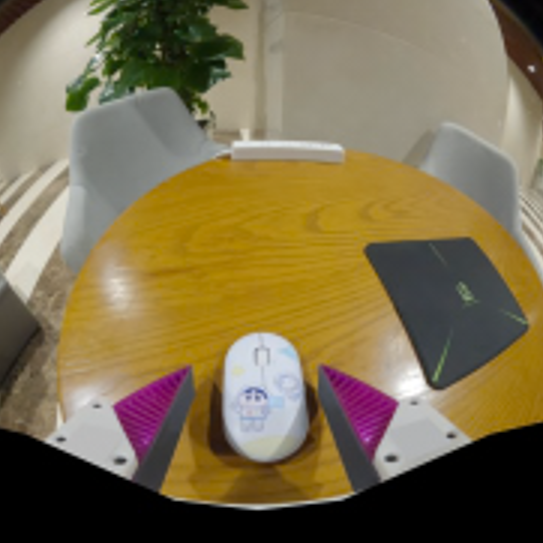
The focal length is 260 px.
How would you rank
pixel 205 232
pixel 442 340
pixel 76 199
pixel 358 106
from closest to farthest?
pixel 442 340 → pixel 205 232 → pixel 76 199 → pixel 358 106

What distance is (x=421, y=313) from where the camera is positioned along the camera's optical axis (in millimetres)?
248

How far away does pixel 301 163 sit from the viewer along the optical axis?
0.49 meters

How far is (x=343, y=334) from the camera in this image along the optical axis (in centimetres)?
23.4

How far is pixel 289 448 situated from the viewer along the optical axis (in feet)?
0.47

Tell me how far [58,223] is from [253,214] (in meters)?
2.16

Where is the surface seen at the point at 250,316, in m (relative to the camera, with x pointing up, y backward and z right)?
(-0.042, -0.244, -0.020)

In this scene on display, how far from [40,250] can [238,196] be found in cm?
194.9

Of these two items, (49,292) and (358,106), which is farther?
(49,292)

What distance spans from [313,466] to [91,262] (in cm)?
33.5

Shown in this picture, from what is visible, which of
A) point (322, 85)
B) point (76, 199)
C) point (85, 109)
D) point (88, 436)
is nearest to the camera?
point (88, 436)

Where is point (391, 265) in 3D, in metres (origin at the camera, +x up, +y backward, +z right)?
(0.007, -0.298, 0.147)

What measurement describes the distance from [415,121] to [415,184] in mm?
719

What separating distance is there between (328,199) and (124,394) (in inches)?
14.83

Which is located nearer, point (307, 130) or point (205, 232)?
point (205, 232)

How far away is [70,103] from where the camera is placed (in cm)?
92.5

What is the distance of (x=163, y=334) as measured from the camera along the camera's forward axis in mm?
224

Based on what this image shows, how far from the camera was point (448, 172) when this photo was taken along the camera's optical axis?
85.6cm

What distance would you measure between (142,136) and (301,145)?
0.71m

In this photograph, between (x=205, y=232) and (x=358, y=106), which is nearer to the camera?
(x=205, y=232)

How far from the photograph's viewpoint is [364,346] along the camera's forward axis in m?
0.22

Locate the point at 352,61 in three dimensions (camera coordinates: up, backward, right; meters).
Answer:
(0.777, -0.696, 0.314)

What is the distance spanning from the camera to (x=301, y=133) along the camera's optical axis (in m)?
0.91
